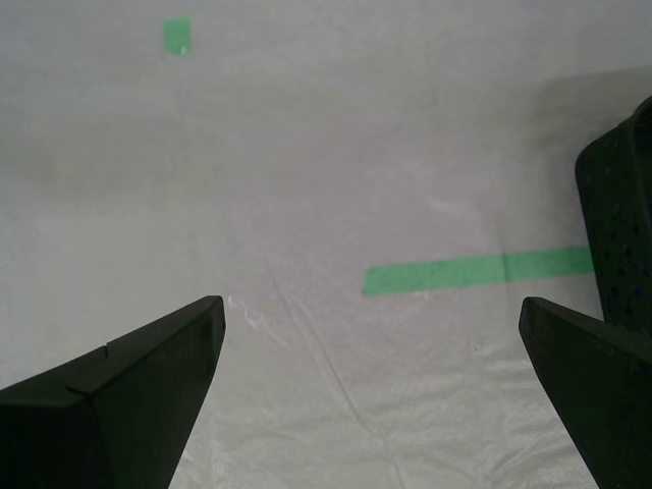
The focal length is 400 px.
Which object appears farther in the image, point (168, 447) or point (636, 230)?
point (636, 230)

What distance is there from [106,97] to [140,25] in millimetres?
56

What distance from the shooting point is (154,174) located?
27.0 centimetres

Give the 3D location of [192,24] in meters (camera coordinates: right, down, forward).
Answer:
(-0.101, -0.158, 0.279)

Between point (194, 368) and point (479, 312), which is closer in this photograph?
point (194, 368)

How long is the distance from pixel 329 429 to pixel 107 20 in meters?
0.320

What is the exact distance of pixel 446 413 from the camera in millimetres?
257

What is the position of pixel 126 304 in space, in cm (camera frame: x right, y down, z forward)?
(-13.8, 3.7, 26.2)

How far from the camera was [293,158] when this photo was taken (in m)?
0.271

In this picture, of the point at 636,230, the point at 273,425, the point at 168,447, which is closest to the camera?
the point at 168,447

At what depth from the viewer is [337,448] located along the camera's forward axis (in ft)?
0.838

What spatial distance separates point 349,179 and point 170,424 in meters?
0.211

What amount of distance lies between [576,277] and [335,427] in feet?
0.617

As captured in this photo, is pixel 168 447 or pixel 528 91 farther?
pixel 528 91

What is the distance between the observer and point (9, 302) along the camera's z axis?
0.262 m

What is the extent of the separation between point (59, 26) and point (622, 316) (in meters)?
0.423

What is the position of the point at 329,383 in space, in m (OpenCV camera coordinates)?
(-0.003, 0.088, 0.259)

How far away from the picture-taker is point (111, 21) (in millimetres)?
279

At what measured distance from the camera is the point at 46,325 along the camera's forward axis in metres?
0.261

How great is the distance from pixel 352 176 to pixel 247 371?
147mm

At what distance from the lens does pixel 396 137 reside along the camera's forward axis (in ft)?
0.893

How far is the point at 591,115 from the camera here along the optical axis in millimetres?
275

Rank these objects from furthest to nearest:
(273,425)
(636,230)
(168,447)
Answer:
(273,425), (636,230), (168,447)
